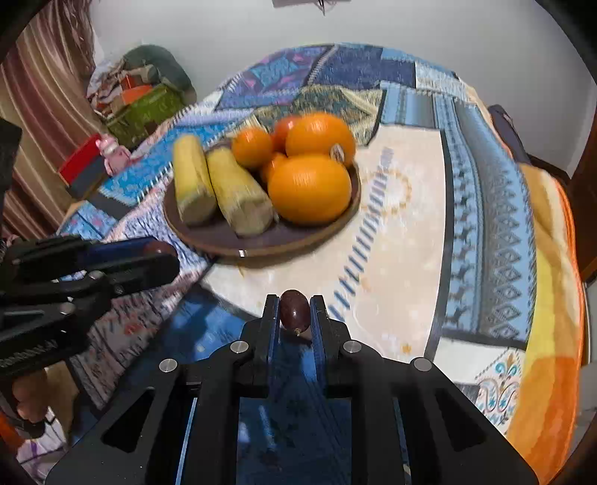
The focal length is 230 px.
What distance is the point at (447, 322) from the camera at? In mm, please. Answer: Its depth is about 118 millimetres.
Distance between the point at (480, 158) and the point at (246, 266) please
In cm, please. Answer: Straight line: 24.9 centimetres.
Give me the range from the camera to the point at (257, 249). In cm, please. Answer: It's roughly 16.1 centimetres from the lens.
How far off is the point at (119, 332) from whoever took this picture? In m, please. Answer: Roughly 0.134 metres from the viewpoint.
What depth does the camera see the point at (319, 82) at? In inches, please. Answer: That's 14.1 inches.
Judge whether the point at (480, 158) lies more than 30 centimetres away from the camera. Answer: nope
